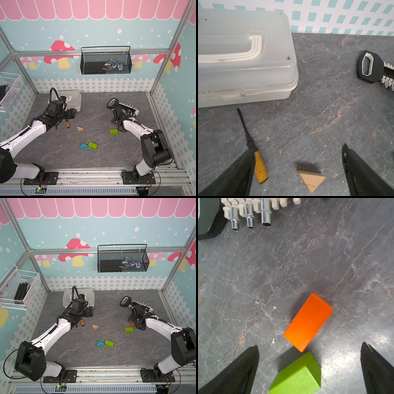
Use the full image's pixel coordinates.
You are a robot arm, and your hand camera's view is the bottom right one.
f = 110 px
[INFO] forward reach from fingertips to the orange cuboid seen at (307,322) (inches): 1.5
